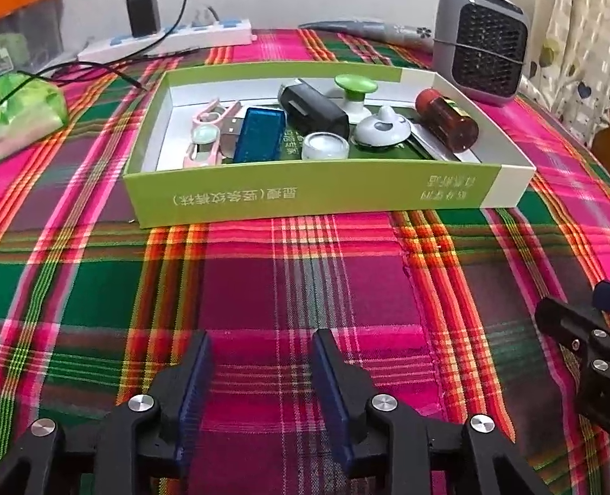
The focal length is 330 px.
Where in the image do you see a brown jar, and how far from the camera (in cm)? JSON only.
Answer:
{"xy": [447, 119], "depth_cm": 21.7}

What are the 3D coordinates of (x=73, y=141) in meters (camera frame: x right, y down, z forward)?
(-0.187, -0.090, 0.216)

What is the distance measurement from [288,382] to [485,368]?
8.7cm

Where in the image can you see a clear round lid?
(325,146)

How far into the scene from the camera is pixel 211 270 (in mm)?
146

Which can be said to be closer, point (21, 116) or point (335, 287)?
point (335, 287)

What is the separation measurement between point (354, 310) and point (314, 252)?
0.035 meters

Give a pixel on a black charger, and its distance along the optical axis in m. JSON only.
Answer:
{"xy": [314, 105], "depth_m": 0.204}

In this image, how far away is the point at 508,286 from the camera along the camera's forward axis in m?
0.156

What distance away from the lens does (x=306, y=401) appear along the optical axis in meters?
0.112

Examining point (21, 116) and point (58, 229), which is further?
point (21, 116)

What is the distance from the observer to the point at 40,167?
19.3 centimetres

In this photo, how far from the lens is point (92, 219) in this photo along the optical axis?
0.526ft

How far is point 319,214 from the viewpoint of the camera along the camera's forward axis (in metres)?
0.173

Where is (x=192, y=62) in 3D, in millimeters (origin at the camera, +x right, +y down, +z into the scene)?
(-124, -219, 331)

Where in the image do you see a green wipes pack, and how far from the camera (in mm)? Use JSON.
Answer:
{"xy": [16, 119], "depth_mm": 182}

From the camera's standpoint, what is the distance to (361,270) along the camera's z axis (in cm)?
15.4

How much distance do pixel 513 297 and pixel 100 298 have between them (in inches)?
8.07

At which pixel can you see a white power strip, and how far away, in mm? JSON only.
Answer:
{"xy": [173, 40], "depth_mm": 362}

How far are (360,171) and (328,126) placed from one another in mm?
57

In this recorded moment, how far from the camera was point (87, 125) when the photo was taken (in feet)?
0.758

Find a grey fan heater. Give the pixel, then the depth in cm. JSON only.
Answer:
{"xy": [479, 43], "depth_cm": 27.2}
